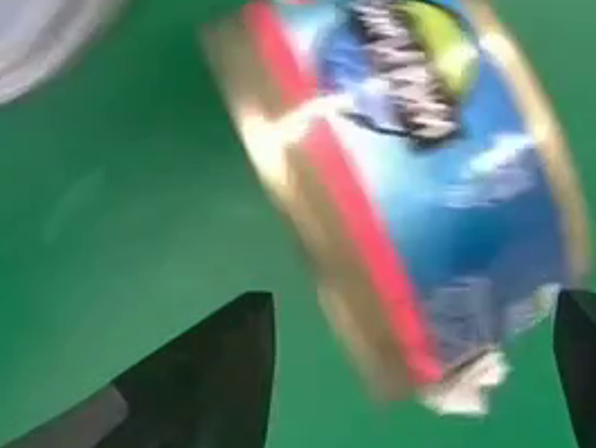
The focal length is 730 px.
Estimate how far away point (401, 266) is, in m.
0.101
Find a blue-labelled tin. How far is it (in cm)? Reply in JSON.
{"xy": [399, 174], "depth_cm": 9.9}
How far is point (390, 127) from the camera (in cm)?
9.9
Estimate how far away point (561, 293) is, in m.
0.106
